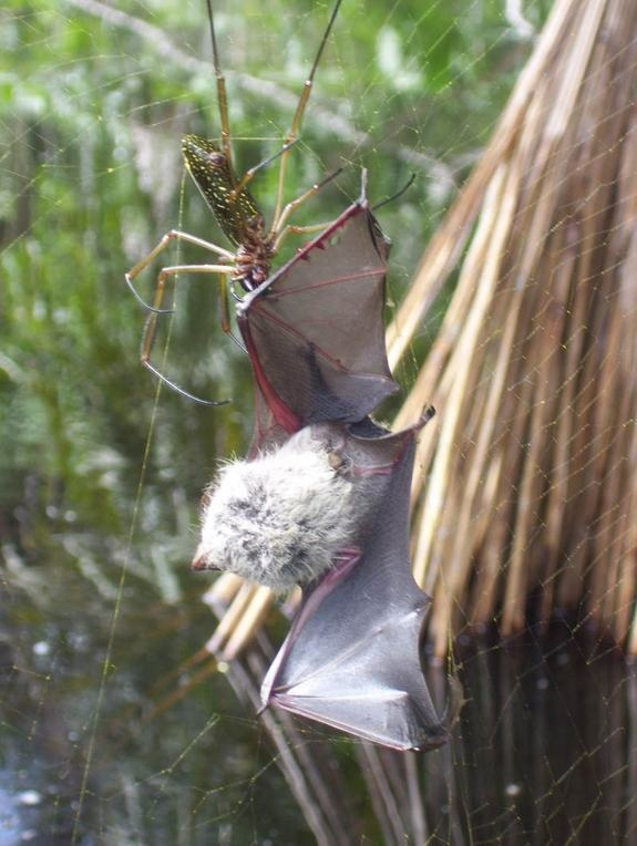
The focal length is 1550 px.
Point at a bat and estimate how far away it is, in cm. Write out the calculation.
Pixel: (330, 494)
Opposite edges: (308, 246), (352, 733)
Apparent span = √((352 − 308)² + (733 − 246)²) = 489 px
Physical span ≈ 10.5 cm
Depth = focal length × physical span / apparent span = 1550 × 10.5 / 489 = 33.3 cm
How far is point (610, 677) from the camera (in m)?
0.43
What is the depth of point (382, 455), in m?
0.33
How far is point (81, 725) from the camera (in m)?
0.48
